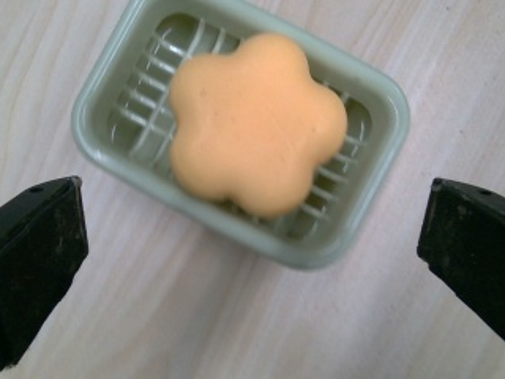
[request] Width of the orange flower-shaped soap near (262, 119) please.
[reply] Around 0.063 m.
